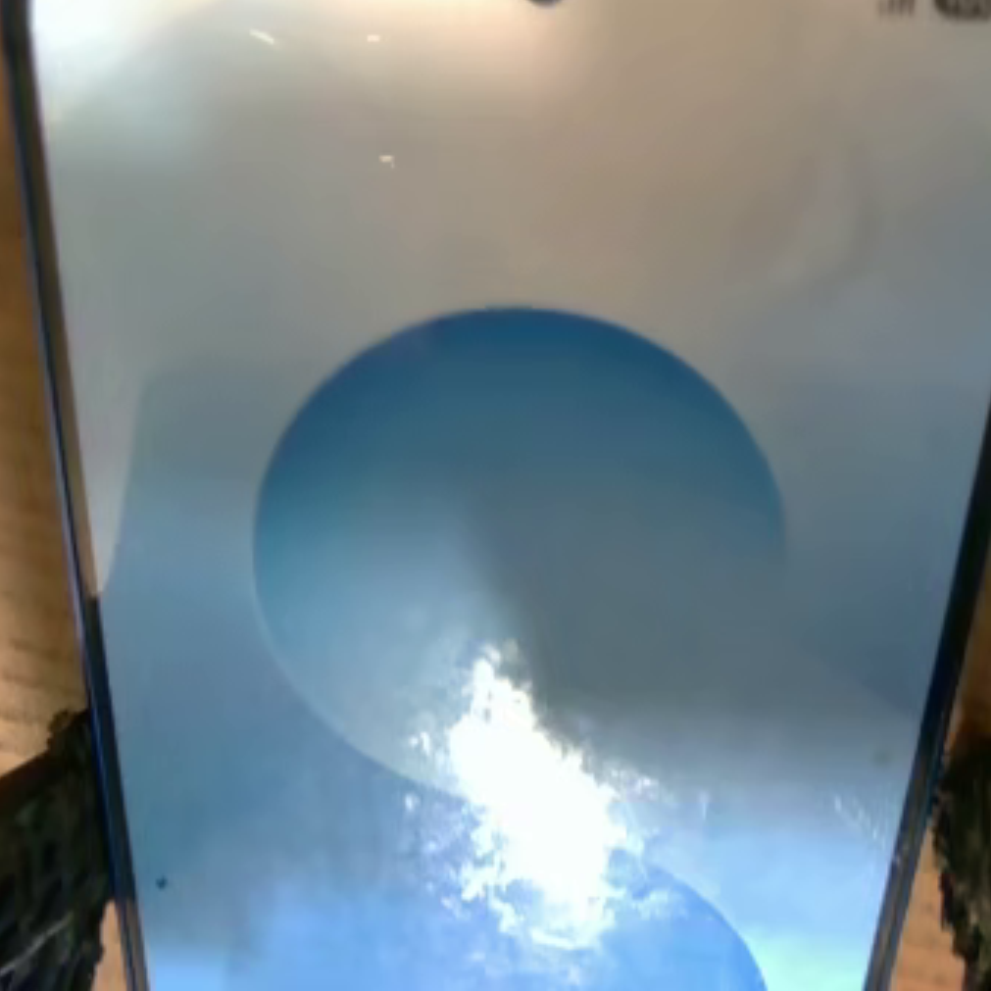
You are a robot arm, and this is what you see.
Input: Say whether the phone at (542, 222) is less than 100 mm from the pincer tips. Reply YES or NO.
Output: YES.
